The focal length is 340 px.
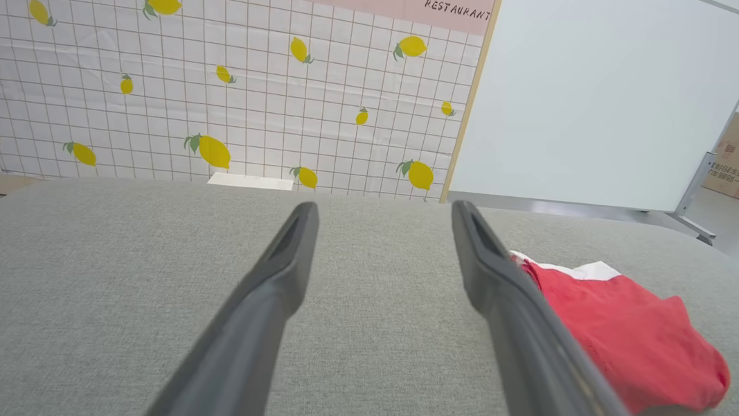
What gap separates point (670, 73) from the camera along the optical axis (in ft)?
3.582

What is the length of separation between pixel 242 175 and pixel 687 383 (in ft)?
3.150

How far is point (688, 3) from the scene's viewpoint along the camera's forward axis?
3.215ft

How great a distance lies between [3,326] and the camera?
0.227 m

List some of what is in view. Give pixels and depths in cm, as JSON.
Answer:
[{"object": "lemon-patterned partition", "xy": [219, 82], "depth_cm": 82.4}]

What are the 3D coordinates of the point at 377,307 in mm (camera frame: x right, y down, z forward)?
(6, 84, 292)

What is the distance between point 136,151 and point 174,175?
0.115 metres

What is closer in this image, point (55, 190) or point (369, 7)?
point (55, 190)

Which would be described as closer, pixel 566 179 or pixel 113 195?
pixel 113 195

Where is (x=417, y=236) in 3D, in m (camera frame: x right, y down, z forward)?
(0.057, 0.033, 0.404)

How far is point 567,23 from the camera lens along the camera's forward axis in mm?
971

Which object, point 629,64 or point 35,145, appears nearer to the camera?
point 35,145

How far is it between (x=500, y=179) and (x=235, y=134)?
907 millimetres

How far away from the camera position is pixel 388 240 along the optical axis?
38.8cm

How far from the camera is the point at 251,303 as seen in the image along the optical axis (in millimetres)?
72

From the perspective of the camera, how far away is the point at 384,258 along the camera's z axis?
35.4 cm

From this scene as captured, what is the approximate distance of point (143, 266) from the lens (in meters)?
0.293

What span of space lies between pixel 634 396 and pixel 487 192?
1079 millimetres
